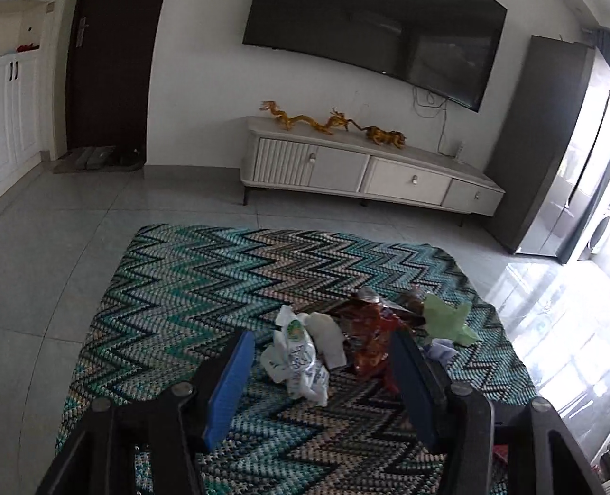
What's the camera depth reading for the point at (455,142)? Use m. Its depth is about 1.809 m.
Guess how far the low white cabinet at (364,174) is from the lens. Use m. Estimated at 1.526 m.
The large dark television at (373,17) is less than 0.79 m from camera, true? no
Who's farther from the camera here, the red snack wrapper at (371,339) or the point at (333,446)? The red snack wrapper at (371,339) is further.
